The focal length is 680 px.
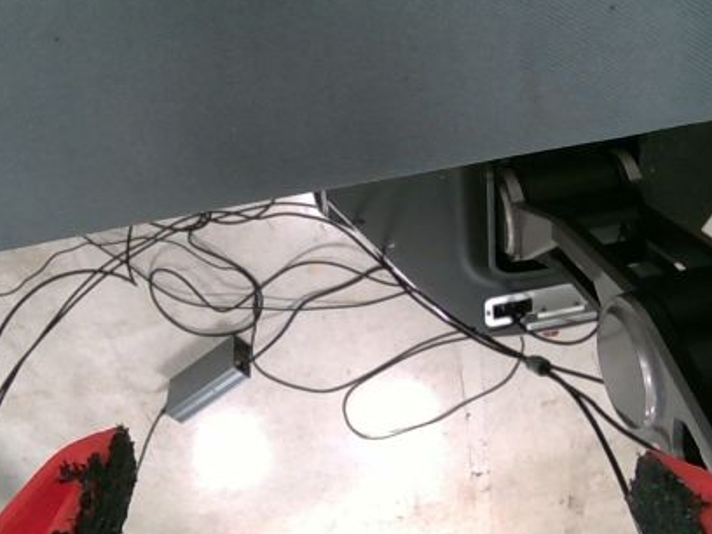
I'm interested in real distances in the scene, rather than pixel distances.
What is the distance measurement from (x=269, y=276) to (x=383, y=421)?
0.526 m

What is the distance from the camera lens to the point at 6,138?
0.662ft

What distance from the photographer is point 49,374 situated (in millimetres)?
1441

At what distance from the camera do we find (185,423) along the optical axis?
157.8 centimetres

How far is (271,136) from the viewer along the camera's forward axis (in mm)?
213

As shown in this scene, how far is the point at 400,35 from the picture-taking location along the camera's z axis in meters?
0.200

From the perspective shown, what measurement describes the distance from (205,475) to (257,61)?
1655mm

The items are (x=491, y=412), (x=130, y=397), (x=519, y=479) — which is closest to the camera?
(x=130, y=397)

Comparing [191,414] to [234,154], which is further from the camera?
[191,414]

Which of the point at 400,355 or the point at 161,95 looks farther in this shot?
the point at 400,355

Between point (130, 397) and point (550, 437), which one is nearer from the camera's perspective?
point (130, 397)

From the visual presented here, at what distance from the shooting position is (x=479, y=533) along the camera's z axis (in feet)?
6.570

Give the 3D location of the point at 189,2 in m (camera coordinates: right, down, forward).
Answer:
(-0.046, -0.072, 0.187)

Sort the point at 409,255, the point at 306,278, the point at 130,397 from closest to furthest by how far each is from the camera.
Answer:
the point at 409,255 → the point at 306,278 → the point at 130,397

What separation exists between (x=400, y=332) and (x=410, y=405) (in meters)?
0.244

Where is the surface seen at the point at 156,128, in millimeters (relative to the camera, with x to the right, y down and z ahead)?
(-61, -42, 206)

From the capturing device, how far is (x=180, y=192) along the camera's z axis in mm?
221

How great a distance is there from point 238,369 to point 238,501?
590 millimetres

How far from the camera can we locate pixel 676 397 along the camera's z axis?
479 millimetres

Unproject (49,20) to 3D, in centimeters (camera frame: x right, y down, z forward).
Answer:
(-8.4, -6.8, 18.4)

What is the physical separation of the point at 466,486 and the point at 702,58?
1.774 meters

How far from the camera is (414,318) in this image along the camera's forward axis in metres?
1.459

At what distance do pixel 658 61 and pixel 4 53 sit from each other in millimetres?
194
